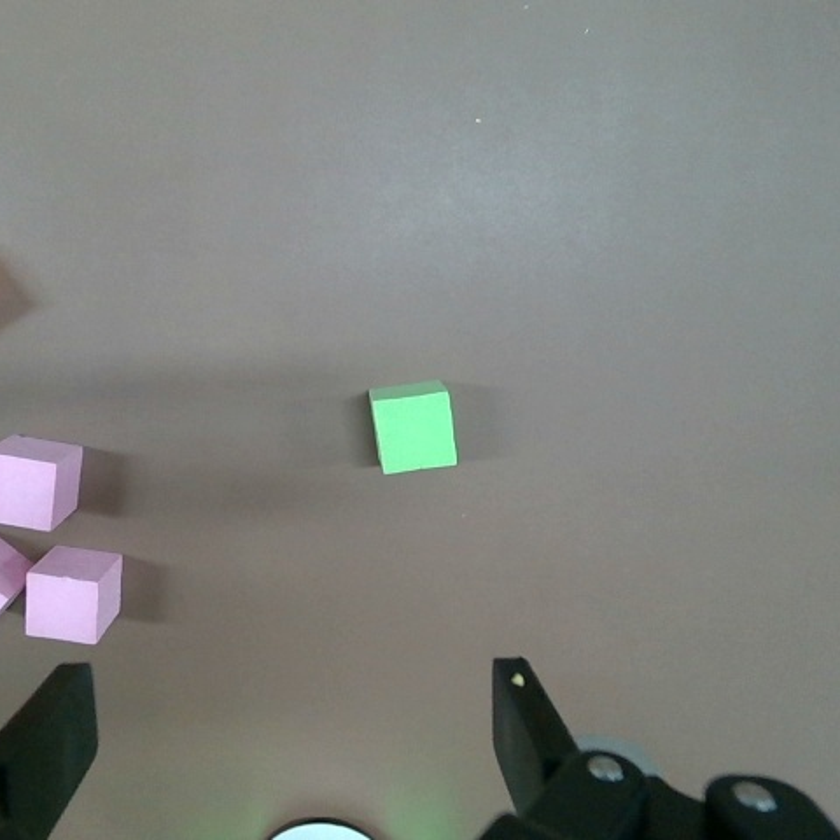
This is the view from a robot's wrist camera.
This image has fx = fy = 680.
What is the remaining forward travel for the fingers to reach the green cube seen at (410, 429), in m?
0.366 metres
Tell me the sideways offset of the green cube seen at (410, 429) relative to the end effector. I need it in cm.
right 6.9 centimetres
